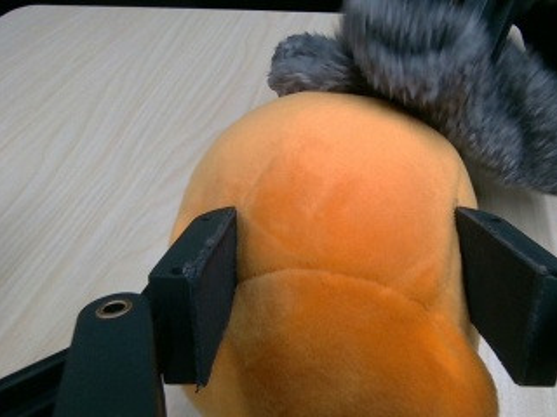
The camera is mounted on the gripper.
**Question:** What's the spatial distance between the orange plush located at (335, 190) and the spot at pixel (68, 136)?
**Answer:** 29.2 centimetres

**Question:** How far is the spot at pixel (107, 324) from where the picture was taken?
**Answer:** 6.3 centimetres

**Question:** which one is more distant the spot at pixel (32, 146) or the orange plush located at (335, 190)
**Answer:** the spot at pixel (32, 146)

**Question:** Judging from the image, how far is the spot at pixel (526, 200) from the spot at pixel (32, 146)?
**Answer:** 35.4 centimetres

**Question:** Out of the spot at pixel (526, 200) and the spot at pixel (526, 357), which one is the farther away?
**Answer:** the spot at pixel (526, 200)

